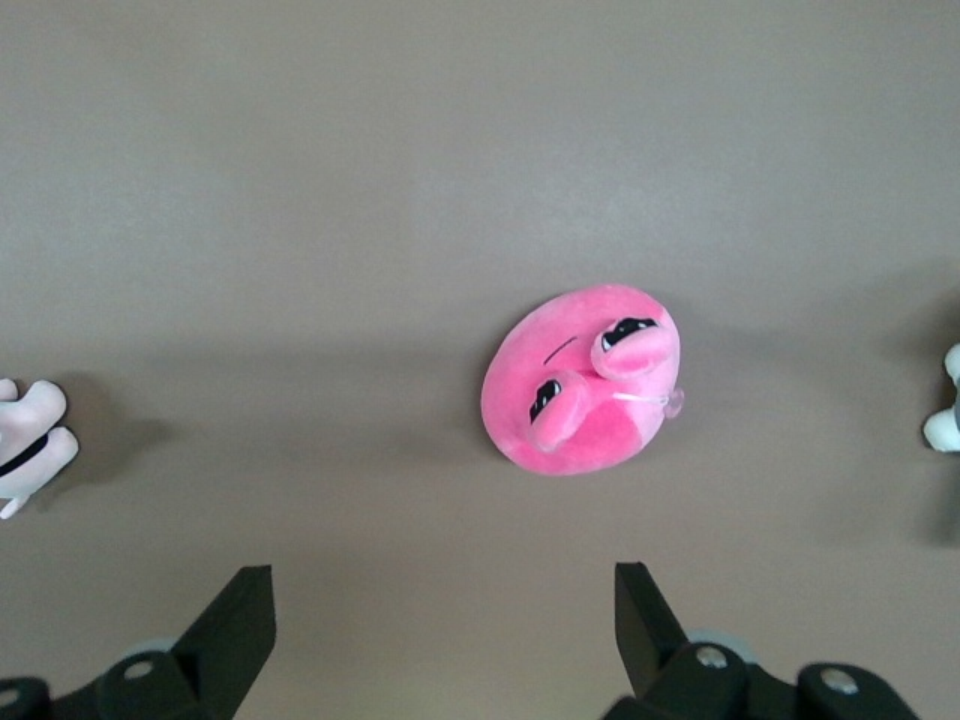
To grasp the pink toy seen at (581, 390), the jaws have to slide right.
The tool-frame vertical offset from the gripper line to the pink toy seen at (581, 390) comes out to 1 centimetre up.
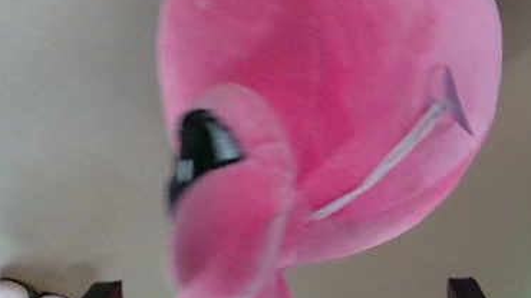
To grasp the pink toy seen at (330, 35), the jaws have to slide right.
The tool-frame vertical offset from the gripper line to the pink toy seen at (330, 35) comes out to 7 centimetres up.
